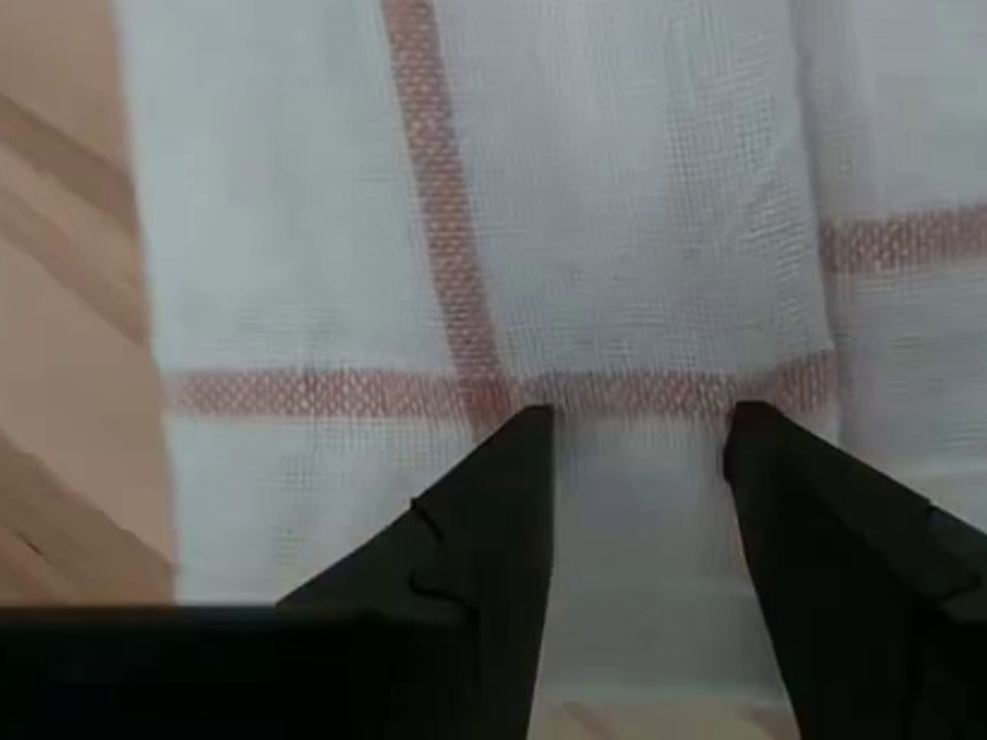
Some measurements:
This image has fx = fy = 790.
depth of the towel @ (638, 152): 0.112 m
side offset from the fingertips to the towel: left by 0.002 m
